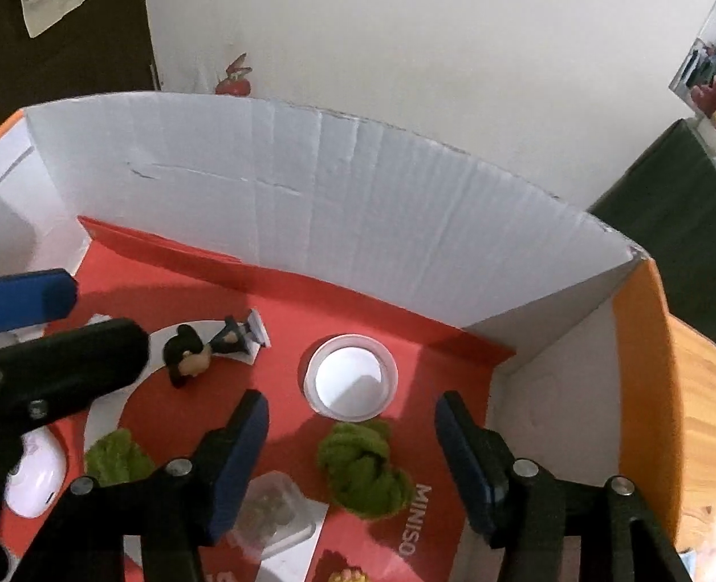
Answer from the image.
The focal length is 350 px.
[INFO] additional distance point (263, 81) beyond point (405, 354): 96 centimeters
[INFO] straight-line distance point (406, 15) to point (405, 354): 107 centimeters
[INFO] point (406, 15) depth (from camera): 81 centimeters
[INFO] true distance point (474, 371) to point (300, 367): 10 centimeters
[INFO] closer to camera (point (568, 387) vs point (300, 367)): Point (568, 387)
